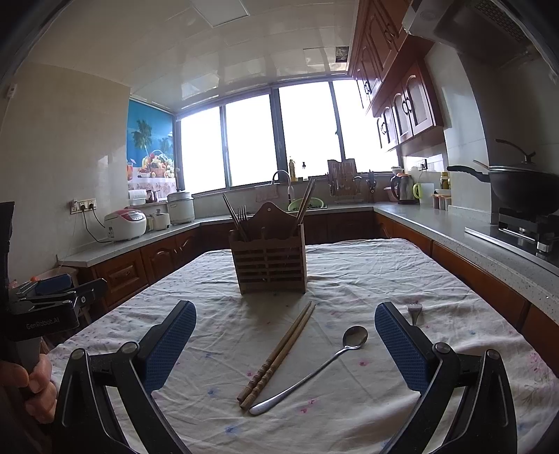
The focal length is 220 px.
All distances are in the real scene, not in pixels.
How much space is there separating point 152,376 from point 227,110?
2.808 m

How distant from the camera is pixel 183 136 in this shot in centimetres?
238.7

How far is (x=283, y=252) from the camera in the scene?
41.6cm

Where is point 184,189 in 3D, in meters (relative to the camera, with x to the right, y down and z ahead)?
(-1.286, -0.651, 2.525)

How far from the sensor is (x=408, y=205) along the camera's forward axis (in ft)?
4.374

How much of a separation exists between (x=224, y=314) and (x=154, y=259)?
112.1 cm

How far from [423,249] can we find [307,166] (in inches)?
68.63

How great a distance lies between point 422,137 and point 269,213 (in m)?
1.269

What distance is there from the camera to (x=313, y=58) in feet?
5.050

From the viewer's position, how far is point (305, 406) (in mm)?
165

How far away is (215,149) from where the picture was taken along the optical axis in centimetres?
235.9

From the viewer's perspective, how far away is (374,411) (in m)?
0.139

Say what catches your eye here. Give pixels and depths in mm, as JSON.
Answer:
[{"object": "cloth-covered kitchen worktop", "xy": [349, 265], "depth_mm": 542}]

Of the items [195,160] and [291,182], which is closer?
[291,182]

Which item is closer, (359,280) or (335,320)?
(335,320)

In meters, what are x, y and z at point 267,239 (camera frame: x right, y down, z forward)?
(-0.032, -0.001, 0.424)

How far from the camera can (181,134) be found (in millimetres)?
2385

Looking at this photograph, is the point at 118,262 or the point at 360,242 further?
the point at 118,262
